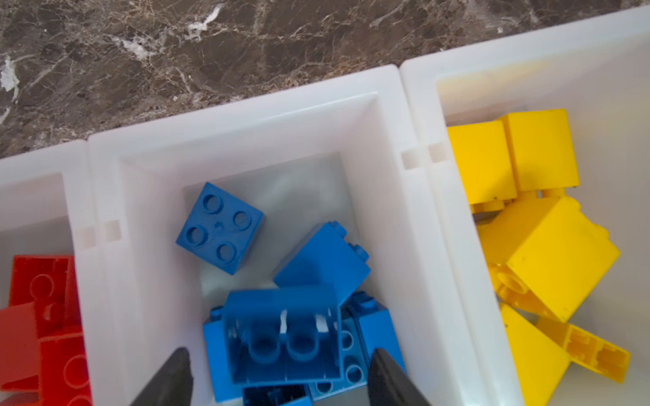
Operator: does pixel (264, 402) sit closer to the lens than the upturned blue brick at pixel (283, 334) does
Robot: No.
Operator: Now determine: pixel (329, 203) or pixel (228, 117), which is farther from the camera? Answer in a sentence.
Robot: In this photo, of pixel (329, 203) and pixel (228, 117), the more distant one is pixel (329, 203).
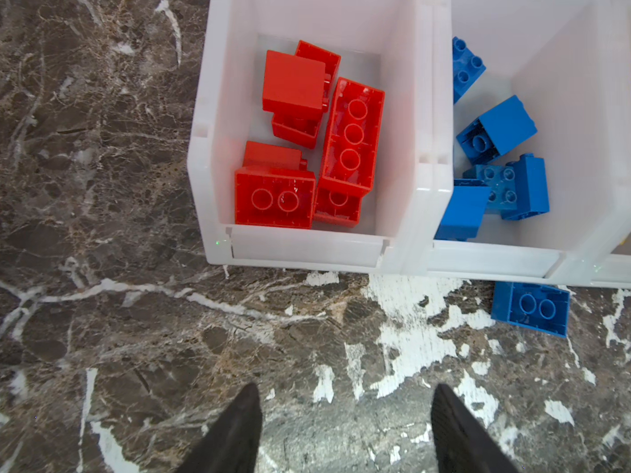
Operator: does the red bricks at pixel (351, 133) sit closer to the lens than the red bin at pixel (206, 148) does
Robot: No.
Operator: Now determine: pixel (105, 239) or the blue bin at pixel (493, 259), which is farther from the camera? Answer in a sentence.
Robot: In this photo, of pixel (105, 239) and the blue bin at pixel (493, 259), the more distant one is pixel (105, 239).
